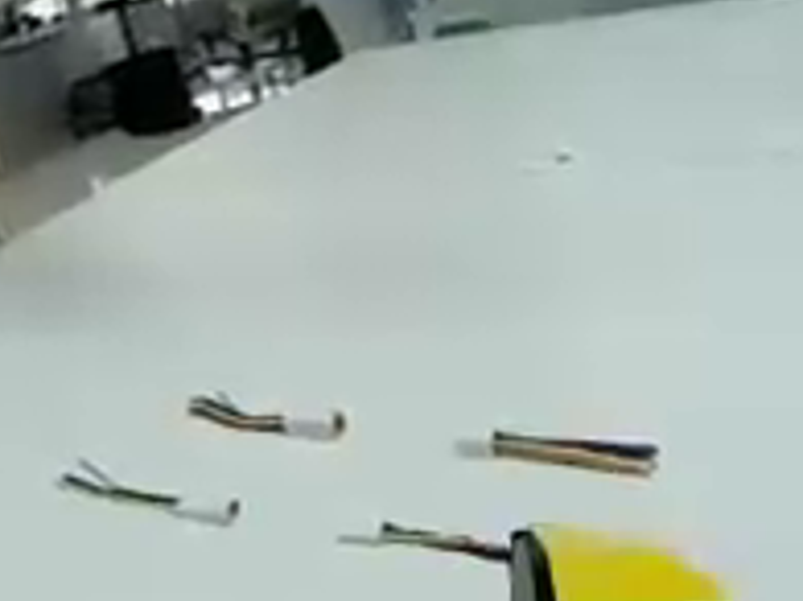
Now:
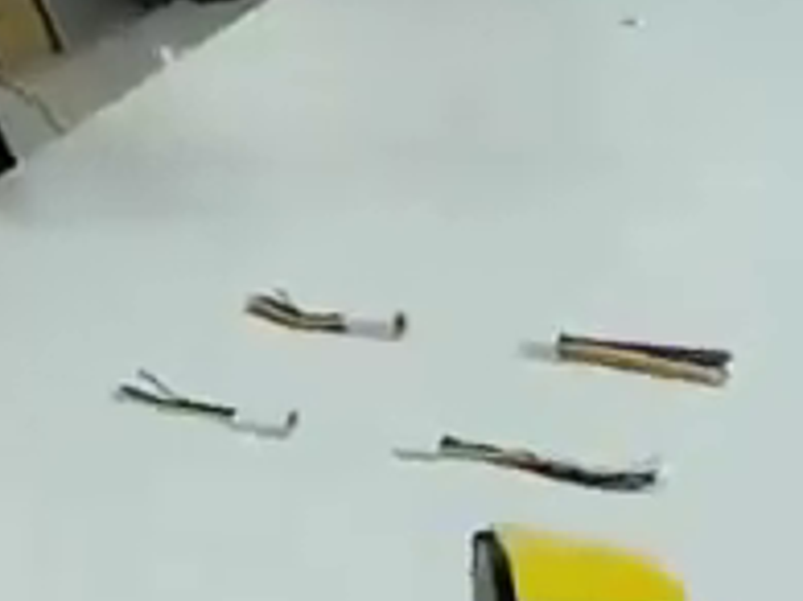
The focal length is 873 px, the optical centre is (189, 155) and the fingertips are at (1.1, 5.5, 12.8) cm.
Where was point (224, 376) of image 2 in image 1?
[163, 468]
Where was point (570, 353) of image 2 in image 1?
[504, 450]
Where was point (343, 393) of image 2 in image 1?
[283, 486]
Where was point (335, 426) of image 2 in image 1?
[275, 515]
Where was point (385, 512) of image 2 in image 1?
[325, 595]
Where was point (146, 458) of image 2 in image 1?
[87, 544]
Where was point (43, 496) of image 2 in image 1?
out of view
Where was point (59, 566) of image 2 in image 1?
out of view
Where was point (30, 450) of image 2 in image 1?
out of view
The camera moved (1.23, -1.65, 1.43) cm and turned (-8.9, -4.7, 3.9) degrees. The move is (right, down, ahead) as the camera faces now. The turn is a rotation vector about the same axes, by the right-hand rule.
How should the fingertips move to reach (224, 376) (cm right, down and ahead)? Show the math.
Same point in image 1: (163, 468)
Lens distortion: too large to triangulate
Depth by eye ≈ 36.9 cm
Right of the camera ≈ 1.5 cm
Down from the camera ≈ 9.6 cm
Offset = (right, down, depth) - fingertips = (1.5, 9.6, 36.9) - (1.1, 5.5, 12.8) = (0.4, 4.1, 24.1) cm
Between the fingers? no
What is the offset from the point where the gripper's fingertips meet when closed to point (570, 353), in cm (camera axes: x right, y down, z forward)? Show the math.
Same point in image 1: (504, 450)
Lens distortion: too large to triangulate
Depth by eye ≈ 29.3 cm
Right of the camera ≈ 14.0 cm
Down from the camera ≈ 7.3 cm
Offset = (right, down, depth) - fingertips = (14.0, 7.3, 29.3) - (1.1, 5.5, 12.8) = (12.9, 1.8, 16.5) cm
Between the fingers? no
